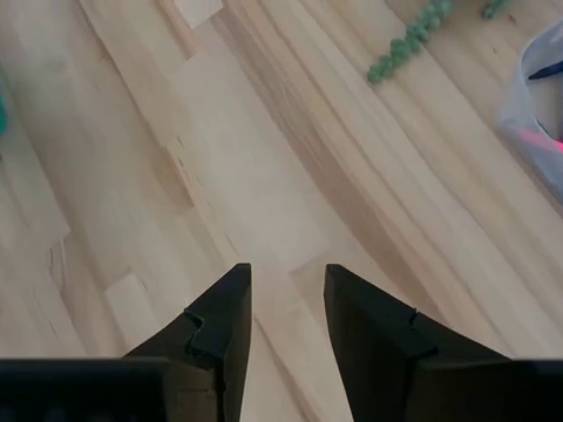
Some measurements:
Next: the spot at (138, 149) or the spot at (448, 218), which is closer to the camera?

spot at (448, 218)

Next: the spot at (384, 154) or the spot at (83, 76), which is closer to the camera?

spot at (384, 154)

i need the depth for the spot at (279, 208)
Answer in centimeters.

35.5

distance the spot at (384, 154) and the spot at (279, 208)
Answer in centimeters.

10.4

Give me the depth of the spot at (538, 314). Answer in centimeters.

30.3

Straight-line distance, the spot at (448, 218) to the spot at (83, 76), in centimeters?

41.2

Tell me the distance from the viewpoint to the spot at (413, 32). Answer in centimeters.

34.0

